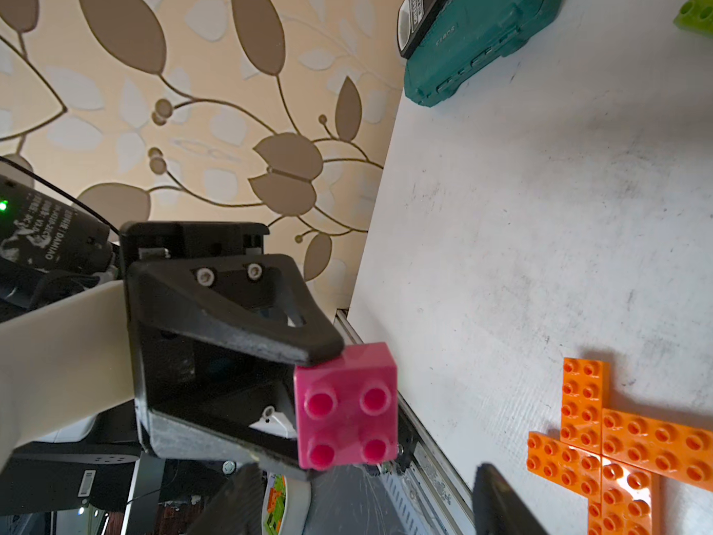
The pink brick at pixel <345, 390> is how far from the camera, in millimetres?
I'd say 105 millimetres.
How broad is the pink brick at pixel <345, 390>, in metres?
0.031 metres
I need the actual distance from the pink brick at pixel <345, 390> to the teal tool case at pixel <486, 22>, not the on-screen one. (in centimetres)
It comes to 43.2 centimetres.
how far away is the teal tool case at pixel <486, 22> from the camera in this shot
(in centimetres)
It's 37.9 centimetres away.
